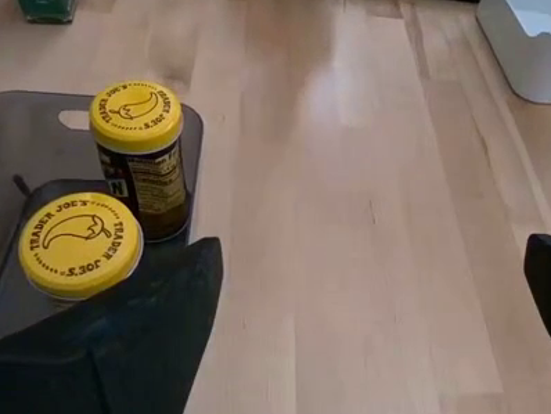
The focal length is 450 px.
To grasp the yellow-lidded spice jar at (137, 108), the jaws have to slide left.
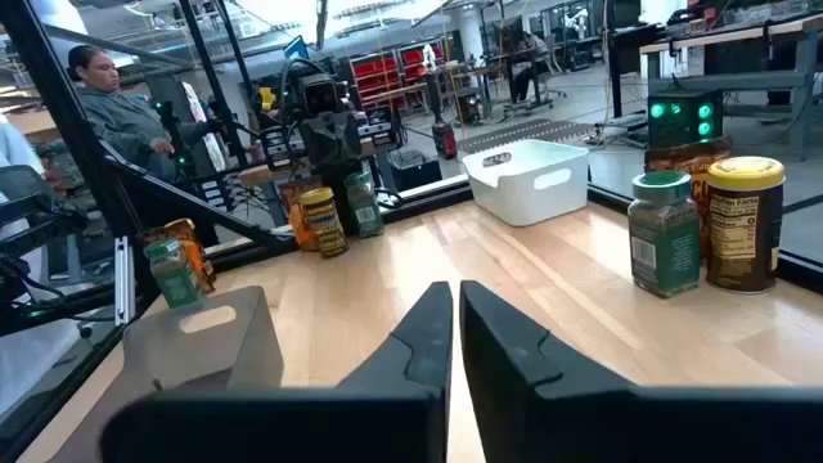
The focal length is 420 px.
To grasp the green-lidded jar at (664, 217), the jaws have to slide right.
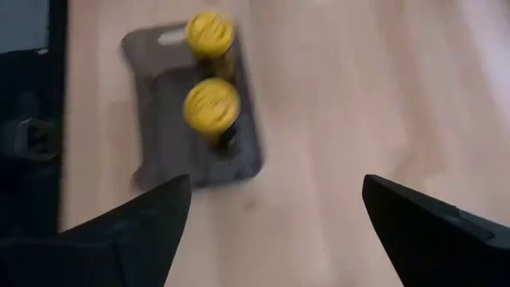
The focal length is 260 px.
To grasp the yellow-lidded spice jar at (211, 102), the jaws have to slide left.
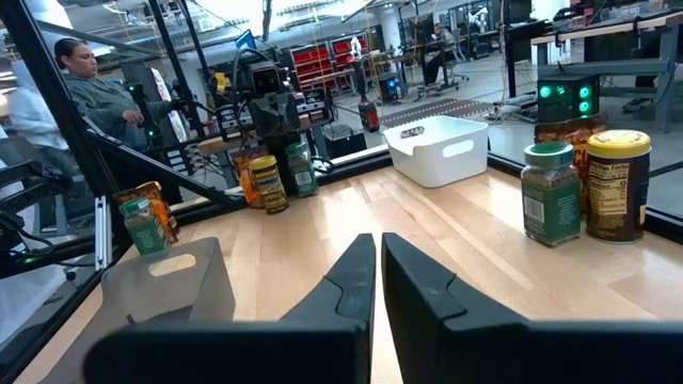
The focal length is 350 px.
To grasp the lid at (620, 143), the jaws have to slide right.
